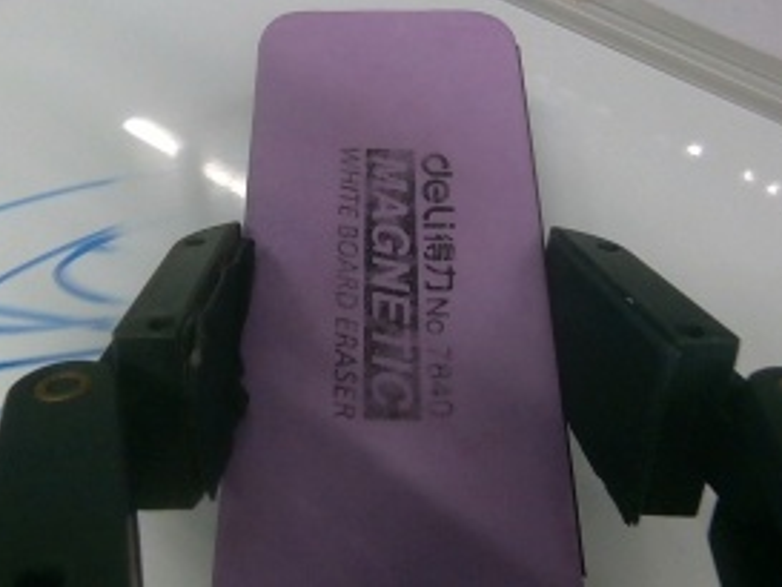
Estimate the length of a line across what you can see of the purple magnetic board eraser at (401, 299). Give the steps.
Actual span ≈ 4.2 cm
Edges: (253, 299), (545, 299)
Apparent span = 545 - 253 = 292 px
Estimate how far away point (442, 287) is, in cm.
8.9
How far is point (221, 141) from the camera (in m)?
0.143
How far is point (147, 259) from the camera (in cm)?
13.1
